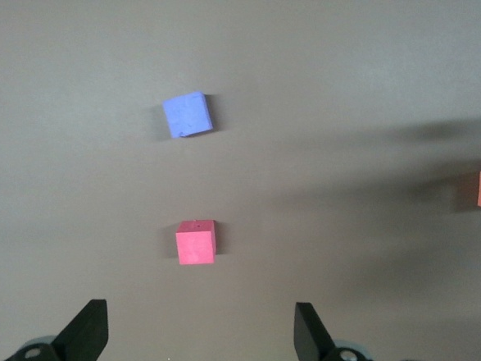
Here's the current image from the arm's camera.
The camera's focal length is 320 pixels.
What's the lateral misalignment of the red-pink cube at (196, 234) relative to the jaws in centimetres? Tell me briefly.
It's 3.3 centimeters left.

What is the distance between the camera and the purple-blue cube at (187, 111) in centimetres? Tell me briefly.
It's roughly 48.7 centimeters from the lens.

My fingers vs the purple-blue cube at (187, 111): how far apart, left to right in centimetres? Tell me briefly.
Just about 4.3 centimeters left.

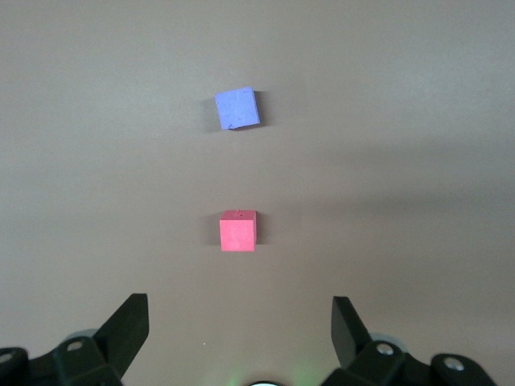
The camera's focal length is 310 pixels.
What's the lateral misalignment of the red-pink cube at (238, 233) relative to the jaws in centimetres? Tell me briefly.
It's 2.9 centimeters left.

What is the distance between the camera and the purple-blue cube at (236, 104) in centimetres? Tell me briefly.
It's roughly 50.5 centimeters from the lens.

My fingers vs the purple-blue cube at (236, 104): how far apart, left to right in centimetres? Tell me briefly.
Just about 2.8 centimeters left.

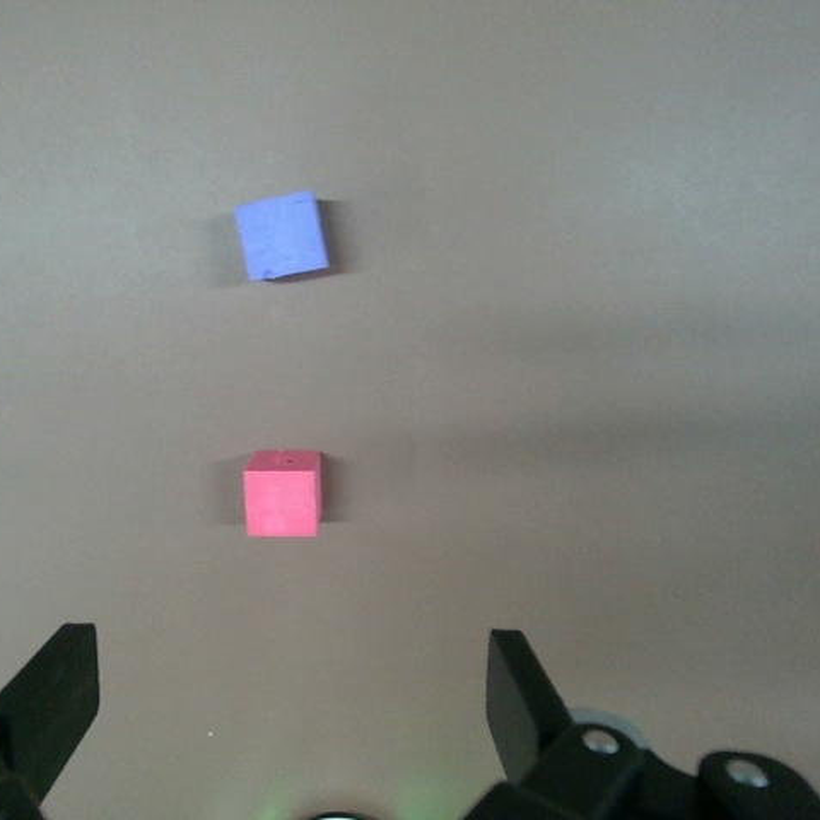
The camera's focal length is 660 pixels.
What's the lateral misalignment of the red-pink cube at (282, 479) relative to the jaws in centimetres? Tell me briefly.
It's 3.4 centimeters left.

What is the distance between the camera and the purple-blue cube at (282, 226) in centimetres? Tell me briefly.
It's roughly 51.1 centimeters from the lens.

My fingers vs the purple-blue cube at (282, 226): how far apart, left to right in centimetres? Tell me briefly.
Just about 3.1 centimeters left.

